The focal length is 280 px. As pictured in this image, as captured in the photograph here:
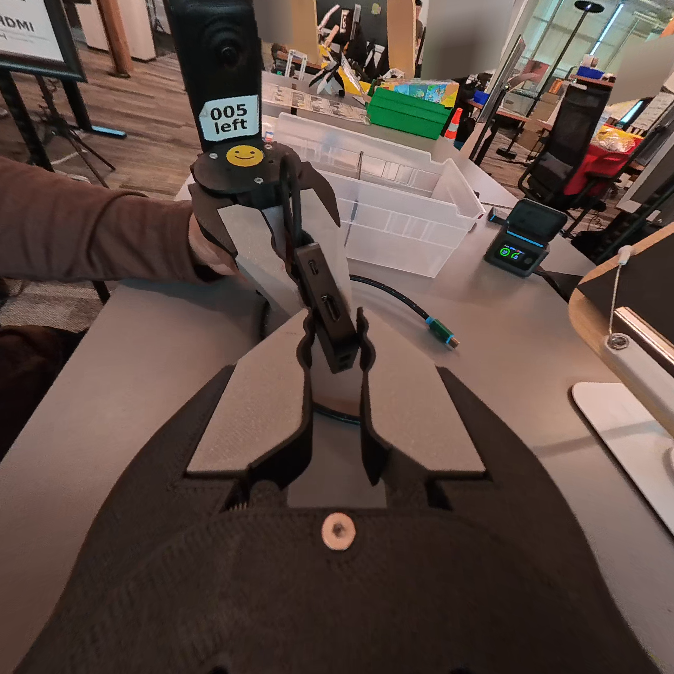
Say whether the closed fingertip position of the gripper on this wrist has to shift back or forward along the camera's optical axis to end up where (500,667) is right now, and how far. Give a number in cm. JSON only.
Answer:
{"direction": "back", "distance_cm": 11.6}

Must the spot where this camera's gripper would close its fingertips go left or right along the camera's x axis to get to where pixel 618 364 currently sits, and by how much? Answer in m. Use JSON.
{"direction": "right", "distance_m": 0.209}

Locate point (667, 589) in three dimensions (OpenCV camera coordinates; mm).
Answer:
(222, 170, 190)

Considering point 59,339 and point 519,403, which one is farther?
point 59,339

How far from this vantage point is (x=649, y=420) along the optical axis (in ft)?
0.95

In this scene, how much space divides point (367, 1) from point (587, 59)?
364.5 cm

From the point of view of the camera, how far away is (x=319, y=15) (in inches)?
193.43

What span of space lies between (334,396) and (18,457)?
19.9 centimetres

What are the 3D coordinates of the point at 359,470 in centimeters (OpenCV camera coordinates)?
(1.6, 9.5, 20.1)

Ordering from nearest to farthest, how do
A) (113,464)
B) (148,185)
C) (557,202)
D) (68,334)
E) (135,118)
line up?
(113,464)
(68,334)
(148,185)
(557,202)
(135,118)

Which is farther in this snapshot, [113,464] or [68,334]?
[68,334]

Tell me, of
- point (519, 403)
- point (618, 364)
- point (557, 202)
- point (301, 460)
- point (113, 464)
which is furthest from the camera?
point (557, 202)

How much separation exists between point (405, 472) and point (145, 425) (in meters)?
0.20

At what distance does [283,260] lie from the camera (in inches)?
6.47

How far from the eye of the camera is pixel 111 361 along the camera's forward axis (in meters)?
0.22

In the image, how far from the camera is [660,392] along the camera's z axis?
185mm

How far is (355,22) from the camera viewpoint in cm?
355.9

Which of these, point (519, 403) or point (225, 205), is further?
point (519, 403)

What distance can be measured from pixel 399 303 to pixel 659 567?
0.29 meters

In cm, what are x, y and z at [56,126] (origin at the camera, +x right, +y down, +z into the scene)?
(-152.2, -114.3, 153.6)

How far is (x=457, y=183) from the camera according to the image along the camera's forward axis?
0.41 meters

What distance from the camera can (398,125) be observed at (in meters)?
1.03

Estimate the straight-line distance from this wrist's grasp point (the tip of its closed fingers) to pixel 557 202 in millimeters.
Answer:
2751

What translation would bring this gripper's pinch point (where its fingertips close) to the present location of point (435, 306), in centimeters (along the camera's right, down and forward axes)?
(12.4, -2.4, 20.0)

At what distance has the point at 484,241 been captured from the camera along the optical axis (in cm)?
52.4

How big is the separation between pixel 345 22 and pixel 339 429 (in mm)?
5592

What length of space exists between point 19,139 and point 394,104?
2498 mm
